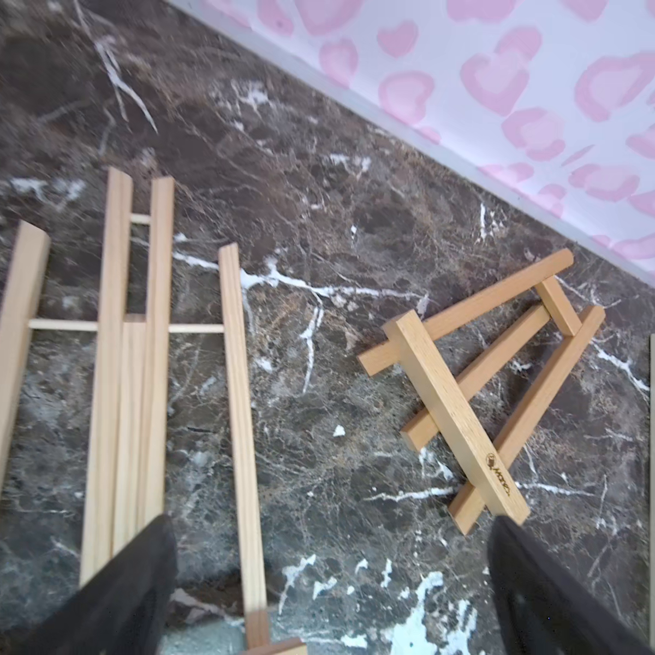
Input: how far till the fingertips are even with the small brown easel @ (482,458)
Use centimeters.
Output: 15.9 centimeters
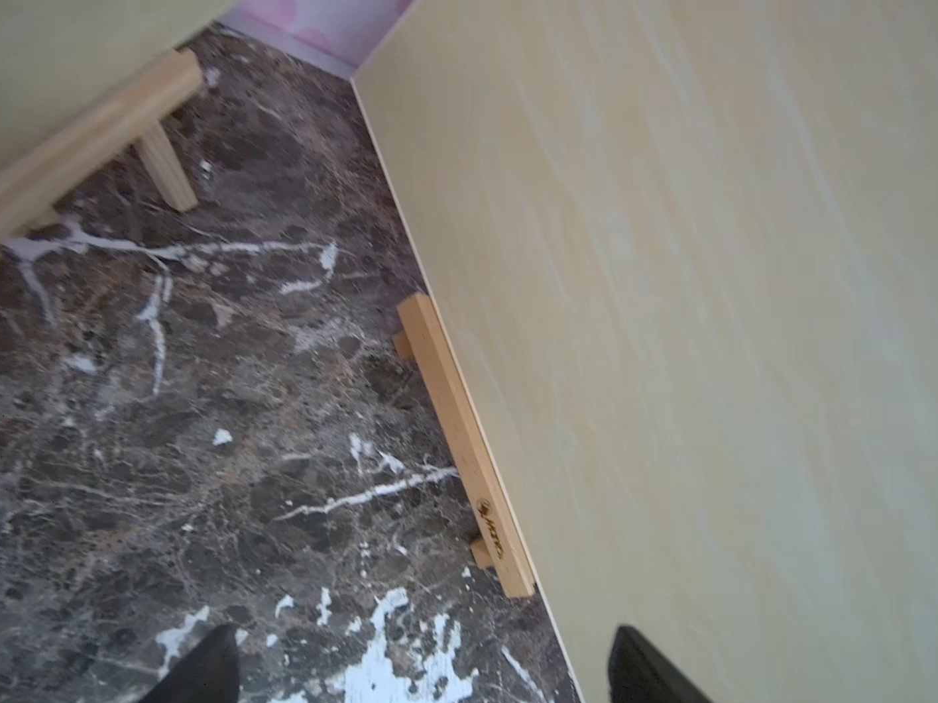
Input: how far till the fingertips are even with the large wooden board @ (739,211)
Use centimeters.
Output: 13.8 centimeters
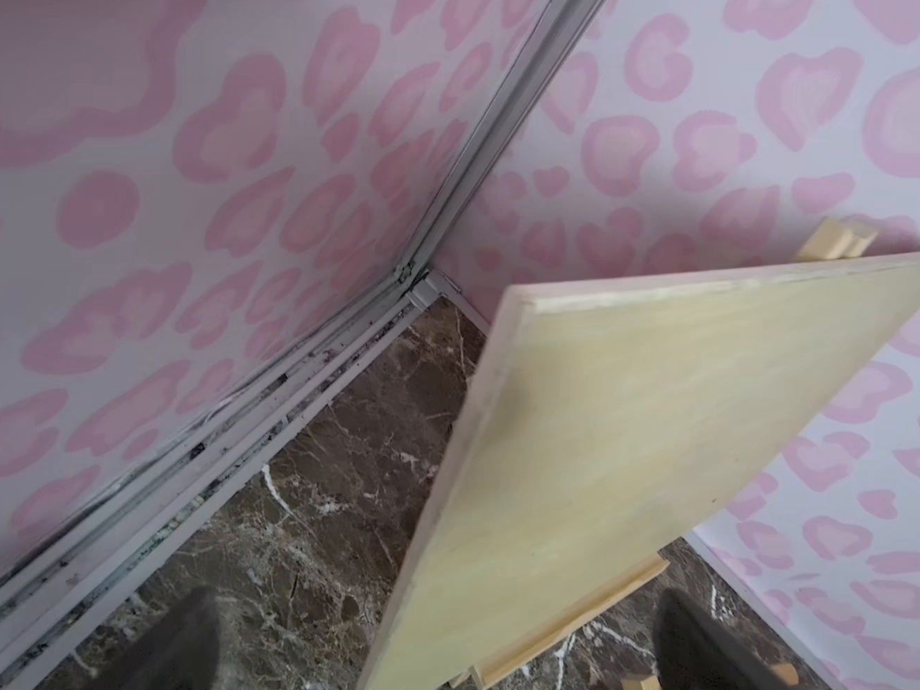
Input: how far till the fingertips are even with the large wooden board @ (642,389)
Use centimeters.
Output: 8.5 centimeters
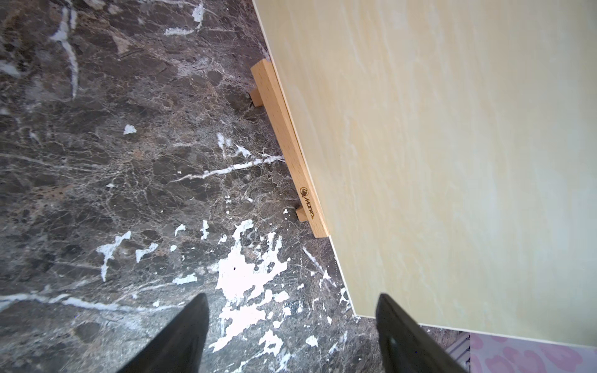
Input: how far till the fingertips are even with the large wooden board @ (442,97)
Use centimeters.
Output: 10.3 centimeters
